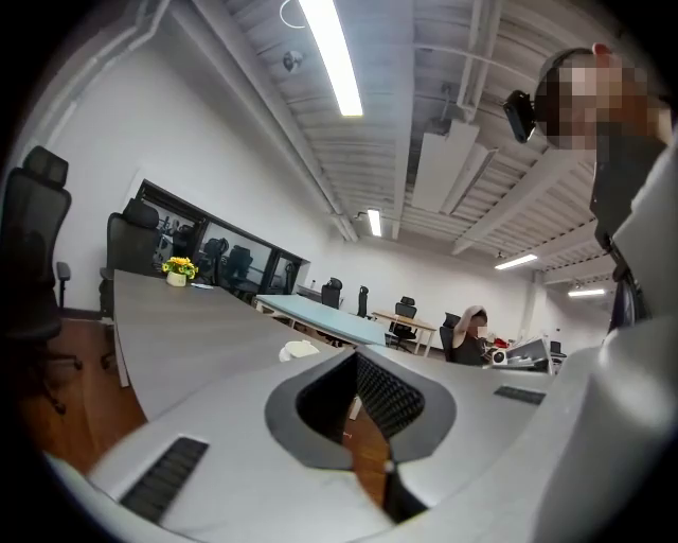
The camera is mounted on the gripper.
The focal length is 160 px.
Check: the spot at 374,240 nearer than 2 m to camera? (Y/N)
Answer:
N
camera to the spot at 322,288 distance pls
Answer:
2.10 m
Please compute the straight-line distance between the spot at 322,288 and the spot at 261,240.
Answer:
1.32 m
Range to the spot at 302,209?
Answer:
3.11 m
